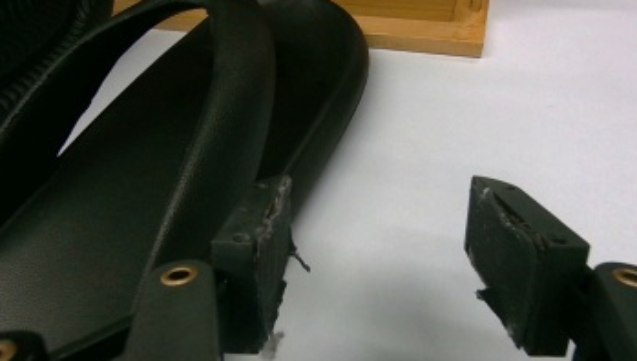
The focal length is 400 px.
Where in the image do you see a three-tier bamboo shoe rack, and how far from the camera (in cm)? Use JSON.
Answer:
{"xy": [396, 26], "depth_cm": 23.3}

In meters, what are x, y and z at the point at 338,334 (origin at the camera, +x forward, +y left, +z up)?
(0.134, -0.007, -0.052)

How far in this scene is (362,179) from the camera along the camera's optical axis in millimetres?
174

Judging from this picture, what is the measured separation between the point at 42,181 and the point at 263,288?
16.0 centimetres

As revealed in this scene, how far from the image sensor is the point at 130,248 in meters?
0.161

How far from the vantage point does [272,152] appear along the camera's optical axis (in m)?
0.172

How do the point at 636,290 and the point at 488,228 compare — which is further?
the point at 488,228

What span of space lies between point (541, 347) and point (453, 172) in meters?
0.106

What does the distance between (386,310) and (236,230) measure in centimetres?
8.1

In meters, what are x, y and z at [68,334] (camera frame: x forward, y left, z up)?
(0.128, 0.077, -0.048)

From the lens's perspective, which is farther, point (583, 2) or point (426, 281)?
point (583, 2)

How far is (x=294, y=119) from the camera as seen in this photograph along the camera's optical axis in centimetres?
18.2

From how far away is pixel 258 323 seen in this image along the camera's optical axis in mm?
73

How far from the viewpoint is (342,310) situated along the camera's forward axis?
0.138 meters

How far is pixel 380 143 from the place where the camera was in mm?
186

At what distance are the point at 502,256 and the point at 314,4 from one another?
0.196 m

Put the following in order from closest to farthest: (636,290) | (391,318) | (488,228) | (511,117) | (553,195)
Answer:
(636,290)
(488,228)
(391,318)
(553,195)
(511,117)

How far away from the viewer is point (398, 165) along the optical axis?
17.6 cm
